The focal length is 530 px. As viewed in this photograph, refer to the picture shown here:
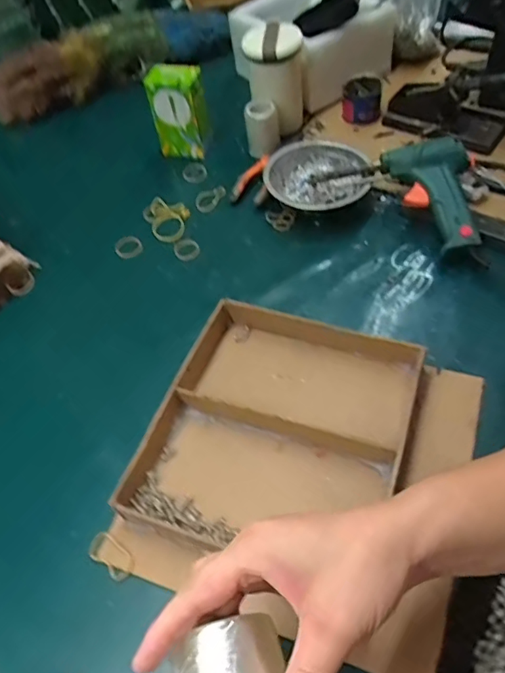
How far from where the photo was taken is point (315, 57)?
2.203ft

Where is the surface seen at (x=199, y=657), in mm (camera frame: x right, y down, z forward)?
(-26, 155, 255)

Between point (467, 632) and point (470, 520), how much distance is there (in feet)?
0.84

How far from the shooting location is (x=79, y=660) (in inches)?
14.80

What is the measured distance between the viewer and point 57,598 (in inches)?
15.95

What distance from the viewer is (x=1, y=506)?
467 mm

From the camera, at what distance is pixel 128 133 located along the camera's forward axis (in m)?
0.76

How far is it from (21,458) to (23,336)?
146 millimetres

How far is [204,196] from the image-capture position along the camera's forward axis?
0.67m

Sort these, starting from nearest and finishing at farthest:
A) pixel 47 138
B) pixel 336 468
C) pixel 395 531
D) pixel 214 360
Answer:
pixel 395 531
pixel 336 468
pixel 214 360
pixel 47 138

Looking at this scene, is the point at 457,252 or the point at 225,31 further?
the point at 225,31

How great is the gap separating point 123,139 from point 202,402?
46.9 centimetres

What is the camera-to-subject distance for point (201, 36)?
31.78 inches

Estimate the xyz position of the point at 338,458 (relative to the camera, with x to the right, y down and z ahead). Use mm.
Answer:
(73, 103, 444)

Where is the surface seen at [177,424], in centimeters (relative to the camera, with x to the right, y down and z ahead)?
(-6.7, 7.9, 47.6)

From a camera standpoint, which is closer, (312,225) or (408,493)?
(408,493)

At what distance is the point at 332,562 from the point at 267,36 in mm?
612

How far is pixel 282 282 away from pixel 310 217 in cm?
9.8

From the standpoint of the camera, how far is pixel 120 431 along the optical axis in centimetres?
50.3

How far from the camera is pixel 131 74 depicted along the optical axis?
83.8 cm

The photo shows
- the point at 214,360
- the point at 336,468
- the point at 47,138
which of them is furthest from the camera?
the point at 47,138

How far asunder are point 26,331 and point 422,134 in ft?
1.76

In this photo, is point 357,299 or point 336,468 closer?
point 336,468
